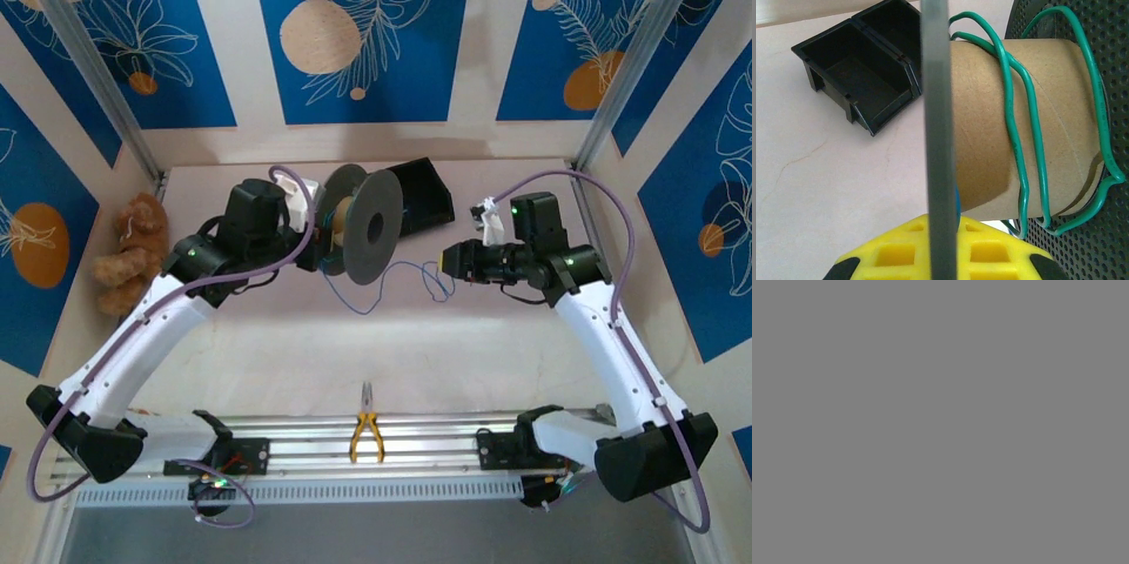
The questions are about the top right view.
the spool at (991, 143) depth from viewpoint (millimetres) = 96
nearer item, pixel (989, 3) vs pixel (875, 186) = pixel (875, 186)
pixel (841, 200) depth estimate (millimetres) = 379
farther one between pixel (1019, 110) and pixel (905, 170) = pixel (905, 170)
